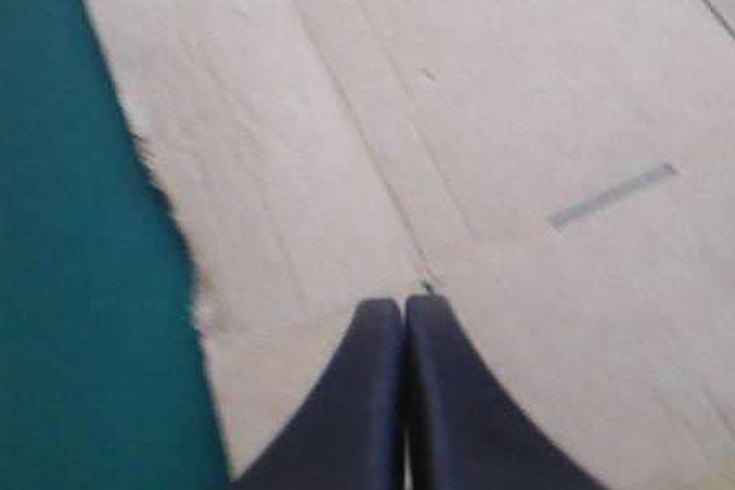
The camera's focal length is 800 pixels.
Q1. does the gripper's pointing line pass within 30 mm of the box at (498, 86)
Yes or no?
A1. no

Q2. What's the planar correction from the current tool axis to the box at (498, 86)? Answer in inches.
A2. right 2.0; down 1.4

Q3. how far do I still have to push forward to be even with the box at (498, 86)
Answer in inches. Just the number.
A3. 10.3

